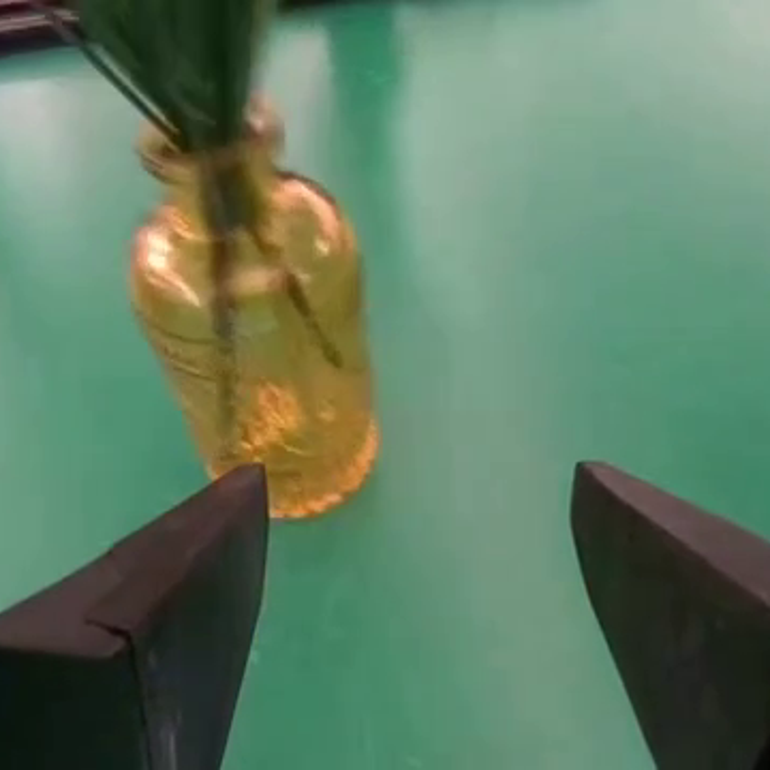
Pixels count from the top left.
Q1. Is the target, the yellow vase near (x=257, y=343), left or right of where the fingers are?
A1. The answer is left.

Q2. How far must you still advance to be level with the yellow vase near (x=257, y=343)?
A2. About 6.8 centimeters along the axis.

